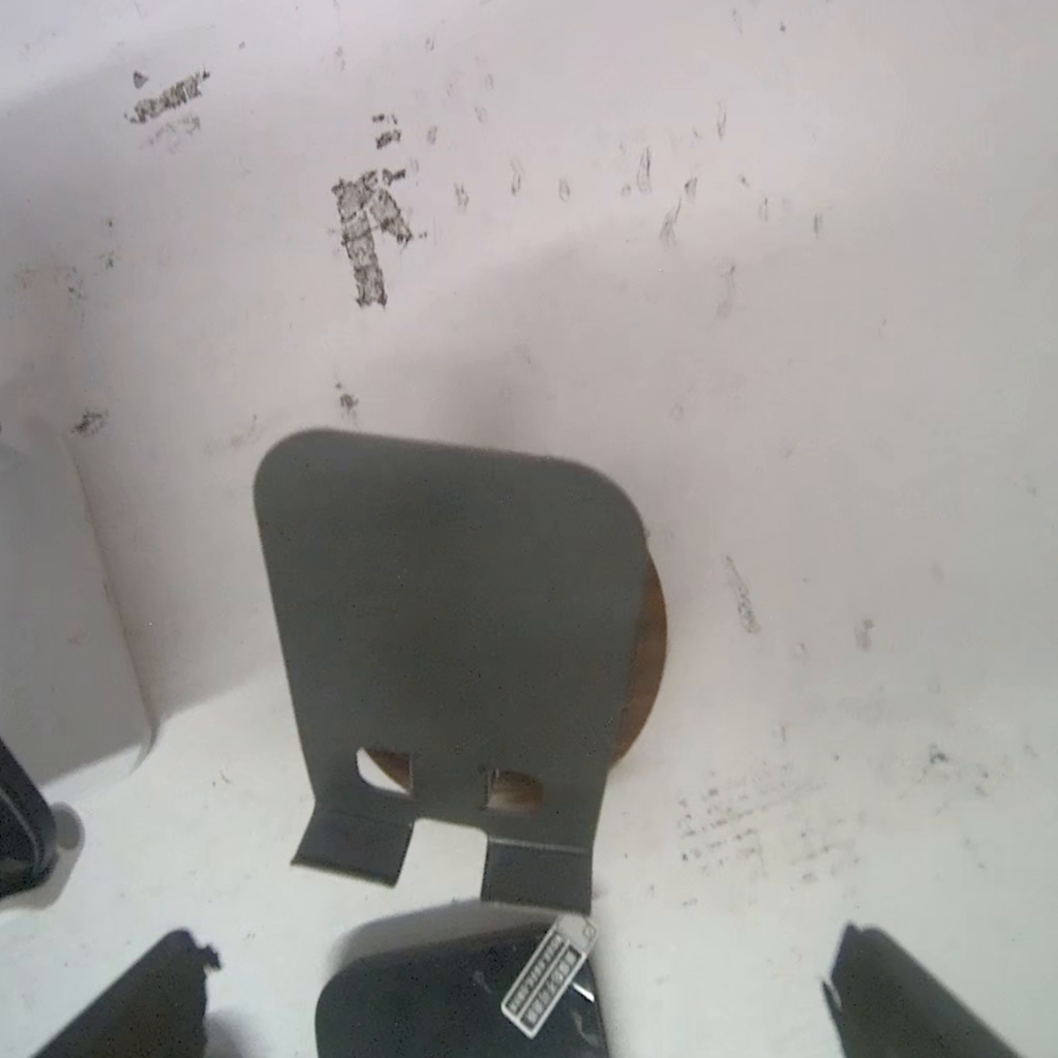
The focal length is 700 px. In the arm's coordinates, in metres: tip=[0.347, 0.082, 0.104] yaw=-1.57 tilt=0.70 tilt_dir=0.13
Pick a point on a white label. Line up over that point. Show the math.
White label: pixel (554, 963)
Spot straight below the gripper: (551, 876)
Gap right in the picture ≈ -0.001 m
Gap up in the picture ≈ -0.021 m
Picture right, in the arm's axes = (cos(yaw), sin(yaw)) = (cos(-1.57), sin(-1.57)) = (0.001, -1.000)
Picture up, in the arm's axes = (-sin(yaw), cos(yaw)) = (1.000, 0.001)
Move = gap right × picture right + gap up × picture up = -0.001 × (0.001, -1.000) + (-0.021) × (1.000, 0.001) = (-0.021, 0.001) m
Target = tip + move = (0.347, 0.082) + (-0.021, 0.001) = (0.326, 0.083) m
Distance to move = √((-0.021)² + 0.001²) = 0.021 m
Already lined up (within 0.02 m)? 0.021 ≥ 0.02, so no
